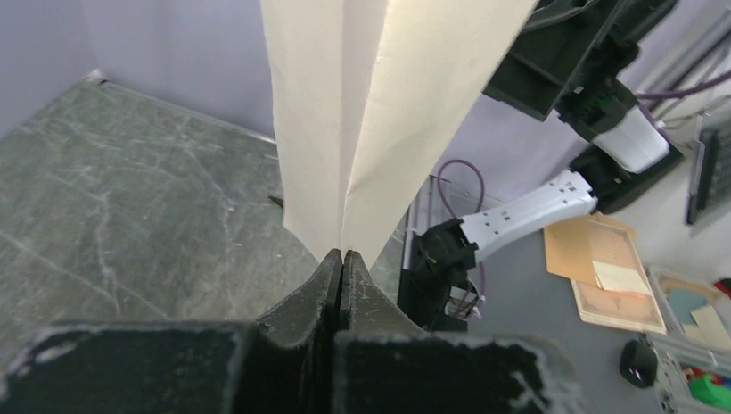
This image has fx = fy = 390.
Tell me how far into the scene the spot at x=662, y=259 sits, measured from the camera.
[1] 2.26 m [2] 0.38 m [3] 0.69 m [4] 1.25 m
4

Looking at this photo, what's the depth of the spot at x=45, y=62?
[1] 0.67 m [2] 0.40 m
1

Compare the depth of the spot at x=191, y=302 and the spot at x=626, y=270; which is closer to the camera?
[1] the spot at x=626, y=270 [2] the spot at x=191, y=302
2

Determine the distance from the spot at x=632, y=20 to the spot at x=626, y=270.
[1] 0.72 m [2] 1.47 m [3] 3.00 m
1

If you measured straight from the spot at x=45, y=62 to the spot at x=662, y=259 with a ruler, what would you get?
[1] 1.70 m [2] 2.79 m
1

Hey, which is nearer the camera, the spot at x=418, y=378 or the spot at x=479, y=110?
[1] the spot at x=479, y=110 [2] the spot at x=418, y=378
2

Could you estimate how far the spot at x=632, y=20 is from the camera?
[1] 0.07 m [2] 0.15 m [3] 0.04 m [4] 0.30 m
4

